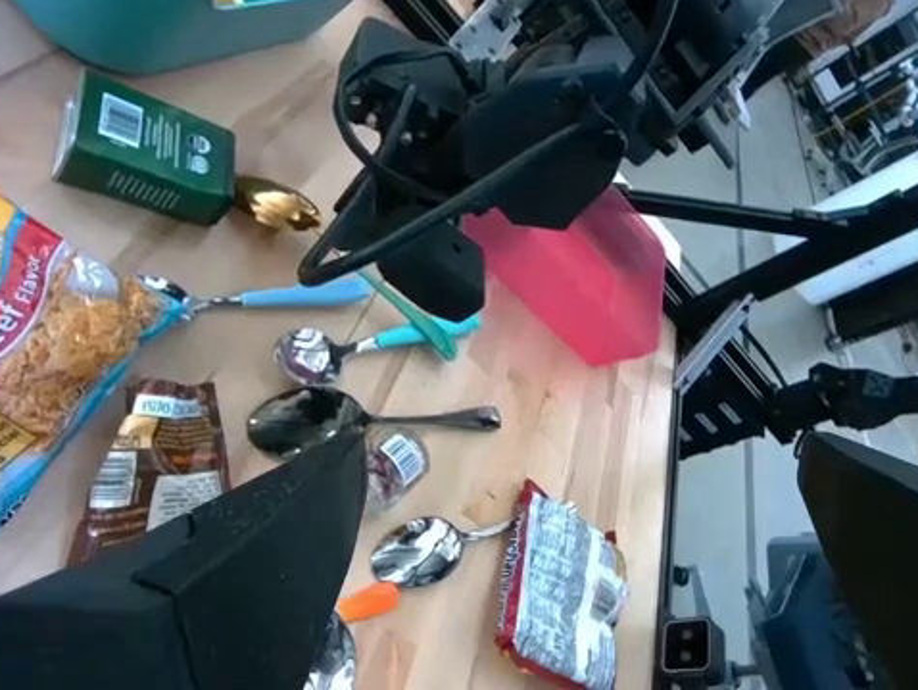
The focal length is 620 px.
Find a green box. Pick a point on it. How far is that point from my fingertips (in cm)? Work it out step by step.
Where the fingertips would meet: pixel (587, 459), depth ≈ 11.0 cm
Green box: pixel (143, 152), depth ≈ 33.3 cm
Forward = object depth - fingertip depth = 33.3 - 11.0 = 22.3 cm
Right of the fingertips ≈ -21.9 cm
Down from the fingertips ≈ -12.5 cm
Total distance = sqrt(forward^2 + right^2 + down^2) = sqrt(22.3^2 + (-21.9)^2 + (-12.5)^2) = 33.7 cm
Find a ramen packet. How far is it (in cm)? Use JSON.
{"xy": [31, 323], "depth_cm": 25.7}
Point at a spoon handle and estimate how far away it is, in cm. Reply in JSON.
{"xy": [475, 419], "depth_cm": 47.5}
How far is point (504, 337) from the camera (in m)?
0.551
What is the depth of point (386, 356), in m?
0.445
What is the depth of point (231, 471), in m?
0.333
